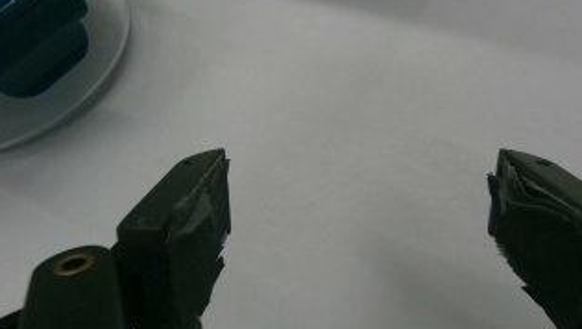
Of the container at (17, 52) and point (50, 185), which lies nearer to the camera? Return JSON. -> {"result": "container at (17, 52)"}
Judge whether point (455, 128) lies more than 0.4 meters away from the camera. Return JSON. -> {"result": false}
What's the 3D distance point (39, 109) to the container at (17, 52), in metres? Roughly is fine. Return JSON. -> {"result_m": 0.06}
